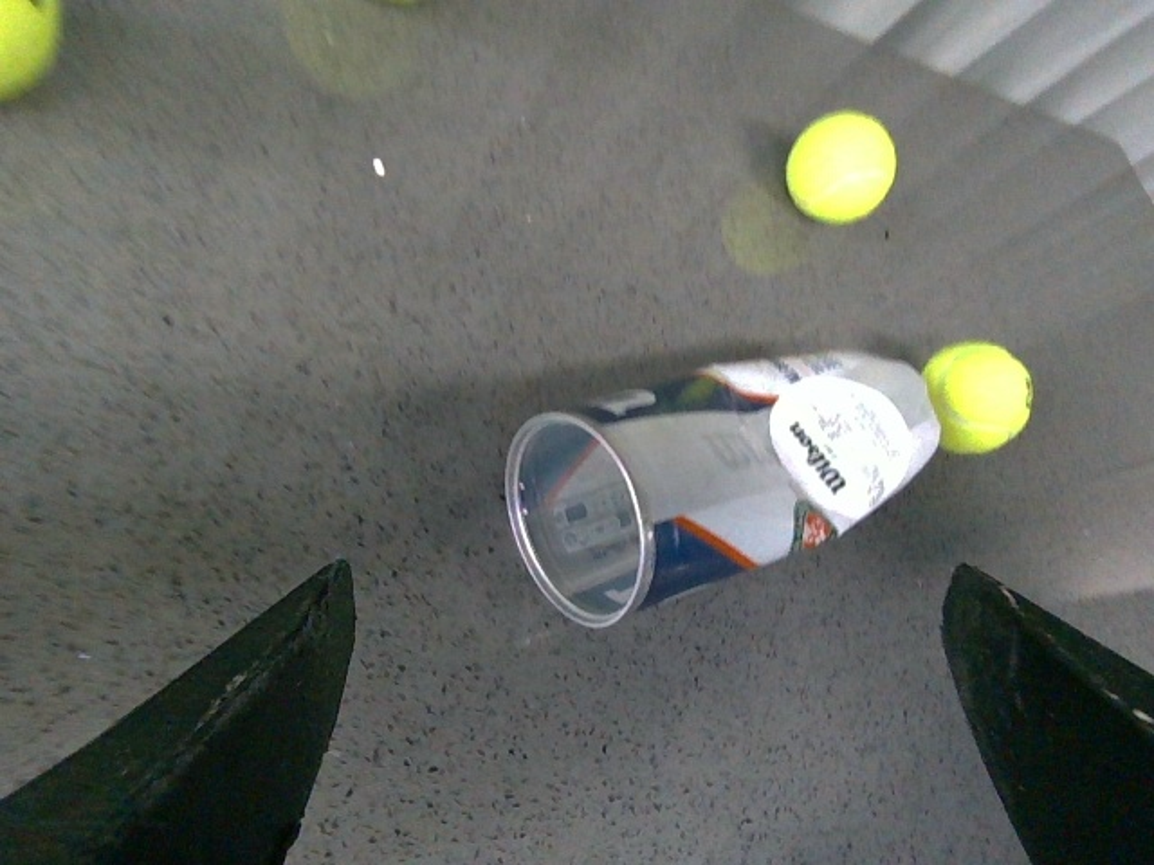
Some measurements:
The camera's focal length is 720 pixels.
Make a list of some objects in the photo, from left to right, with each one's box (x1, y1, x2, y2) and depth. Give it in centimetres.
clear plastic tennis ball can: [505, 351, 939, 627], 26.0 cm
yellow tennis ball: [786, 112, 896, 225], 44.2 cm
yellow tennis ball: [923, 342, 1033, 454], 41.2 cm

